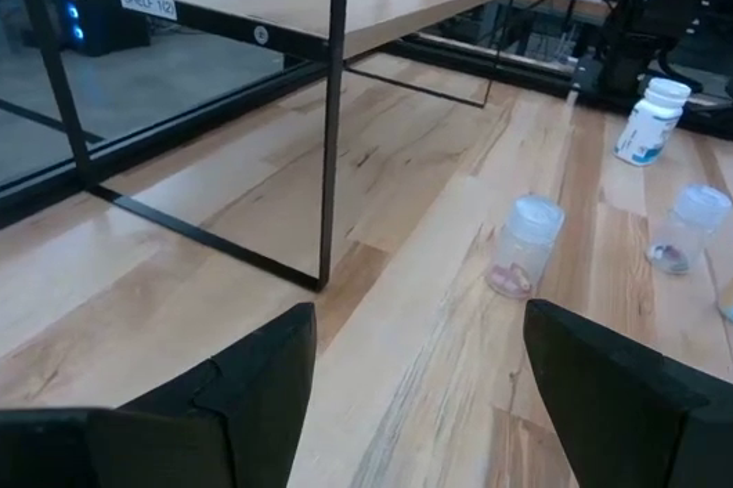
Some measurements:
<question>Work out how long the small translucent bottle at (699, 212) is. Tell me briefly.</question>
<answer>Maybe 6.8 centimetres.</answer>
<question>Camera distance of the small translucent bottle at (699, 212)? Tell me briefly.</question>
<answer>About 31.3 centimetres from the camera.</answer>
